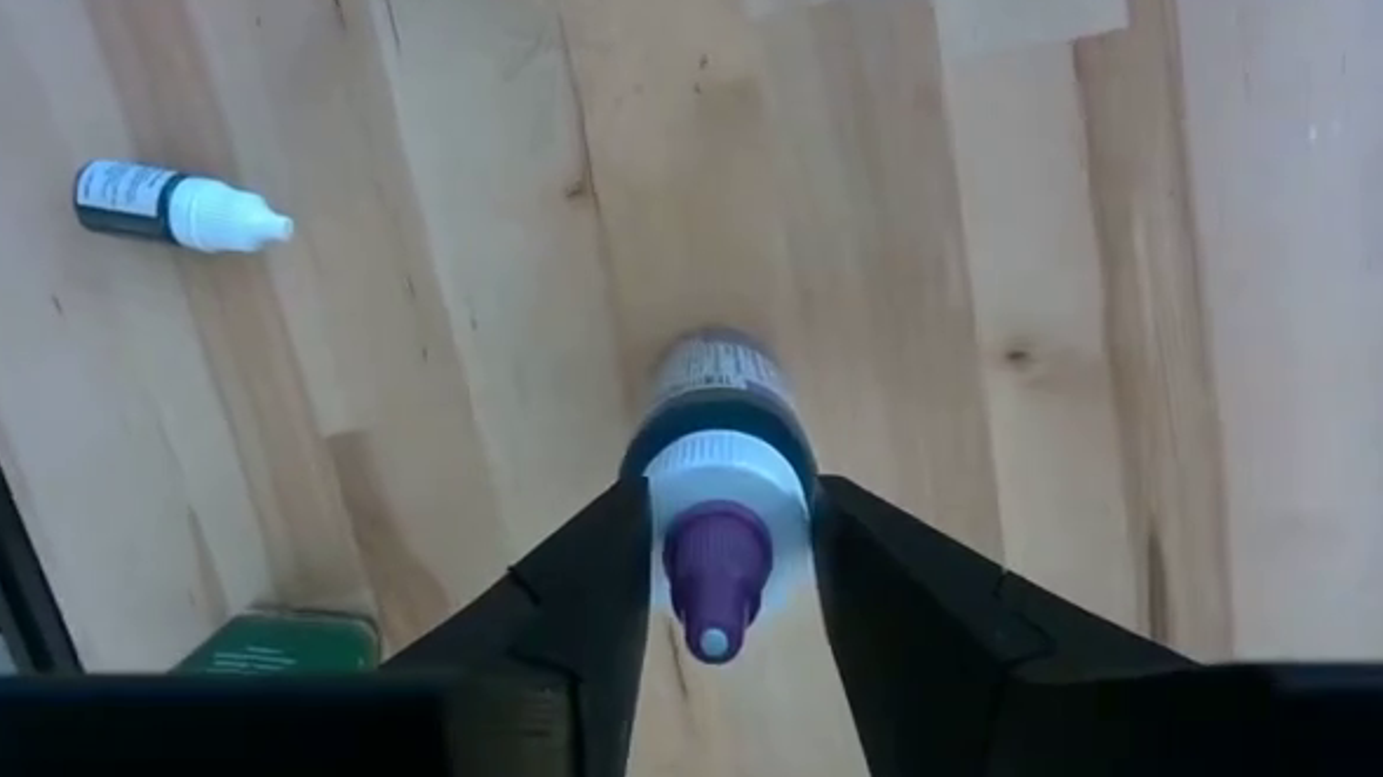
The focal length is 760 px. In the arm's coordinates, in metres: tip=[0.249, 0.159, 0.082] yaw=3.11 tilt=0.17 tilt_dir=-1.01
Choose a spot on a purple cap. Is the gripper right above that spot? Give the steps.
Purple cap: at (707, 585)
Spot straight below the gripper: (748, 520)
Offset right in the image ≈ -0.005 m
Offset up in the image ≈ -0.002 m
Image right, in the arm's axes = (cos(yaw), sin(yaw)) = (cos(3.11), sin(3.11)) = (-1.000, 0.032)
Image up, in the arm's axes = (-sin(yaw), cos(yaw)) = (-0.032, -1.000)
Move = offset right × image right + offset up × image up = -0.005 × (-1.000, 0.032) + (-0.002) × (-0.032, -1.000) = (0.005, 0.002) m
New position = tip + move = (0.249, 0.159) + (0.005, 0.002) = (0.254, 0.161) m
Distance to move = √(0.005² + 0.002²) = 0.005 m
Lined up (within 0.02 m)? 0.005 < 0.02, so yes
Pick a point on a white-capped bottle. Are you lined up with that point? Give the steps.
White-capped bottle: at (174, 205)
Spot straight below the gripper: (748, 520)
Offset right in the image ≈ -0.137 m
Offset up in the image ≈ 0.046 m
Image right, in the arm's axes = (cos(yaw), sin(yaw)) = (cos(3.11), sin(3.11)) = (-1.000, 0.032)
Image up, in the arm's axes = (-sin(yaw), cos(yaw)) = (-0.032, -1.000)
Move = offset right × image right + offset up × image up = -0.137 × (-1.000, 0.032) + 0.046 × (-0.032, -1.000) = (0.136, -0.050) m
New position = tip + move = (0.249, 0.159) + (0.136, -0.050) = (0.385, 0.109) m
Distance to move = √(0.136² + (-0.050)²) = 0.145 m
Lined up (within 0.02 m)? 0.145 ≥ 0.02, so no
